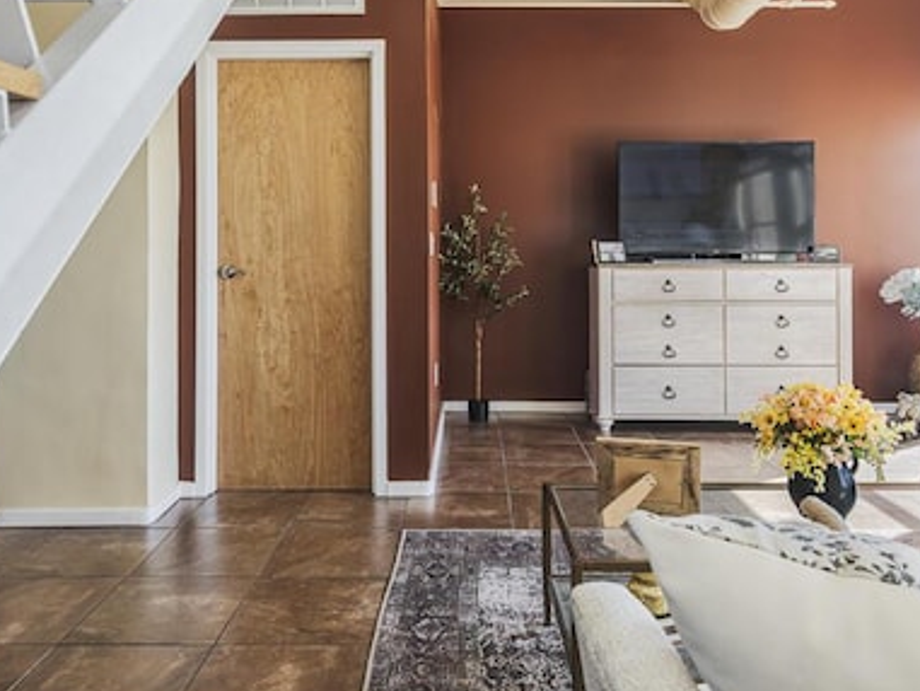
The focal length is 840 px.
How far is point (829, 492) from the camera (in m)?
2.160
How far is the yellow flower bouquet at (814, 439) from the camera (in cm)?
211.3
